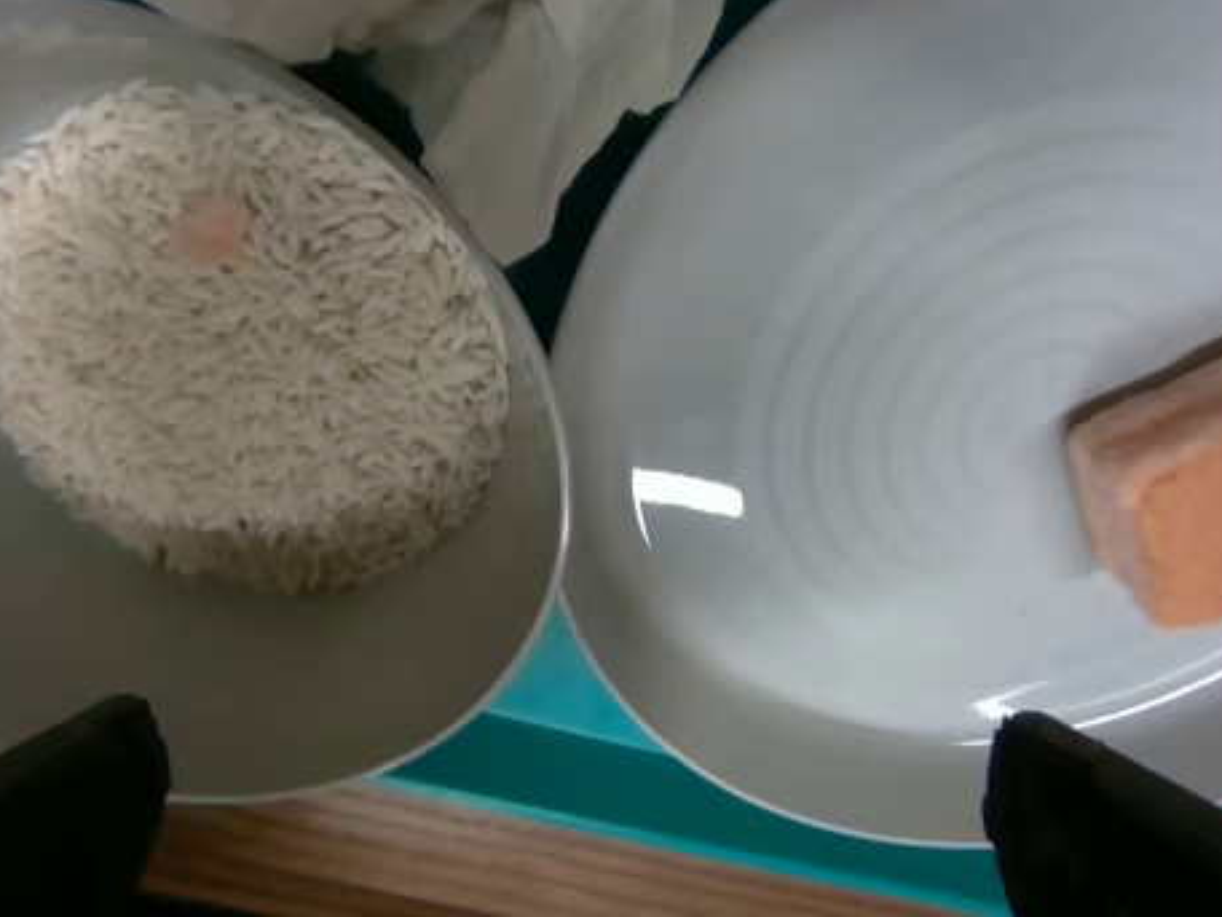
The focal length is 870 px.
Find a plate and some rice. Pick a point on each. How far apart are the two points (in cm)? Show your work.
Plate: at (1025, 167), depth ≈ 13.5 cm
Rice: at (221, 323), depth ≈ 14.2 cm
Offset in the image plane ≈ 13.0 cm
Depth offset = 14.2 - 13.5 = 0.7 cm
Total distance = sqrt(offset in the image plane^2 + depth offset^2) = sqrt(13.0^2 + 0.7^2) = 13.0 cm
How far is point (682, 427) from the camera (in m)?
0.16
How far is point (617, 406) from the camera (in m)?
0.15
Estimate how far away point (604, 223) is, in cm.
12.6
